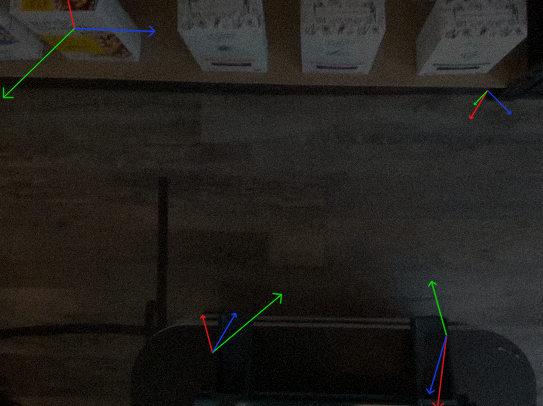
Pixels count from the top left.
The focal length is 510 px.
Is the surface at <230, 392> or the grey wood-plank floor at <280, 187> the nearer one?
The surface at <230, 392> sits closer.
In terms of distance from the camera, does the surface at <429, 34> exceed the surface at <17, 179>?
No.
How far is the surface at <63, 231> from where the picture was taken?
Somewhere near 100.4 centimeters.
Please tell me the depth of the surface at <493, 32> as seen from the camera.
About 72.9 centimeters from the camera.
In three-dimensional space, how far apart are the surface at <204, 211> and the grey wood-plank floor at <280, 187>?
Best guess: 15.4 centimeters.
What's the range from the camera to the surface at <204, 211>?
Somewhere near 99.1 centimeters.
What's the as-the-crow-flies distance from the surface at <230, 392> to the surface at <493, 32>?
Straight line: 60.3 centimeters.
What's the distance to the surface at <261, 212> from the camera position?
98.4 centimeters from the camera.
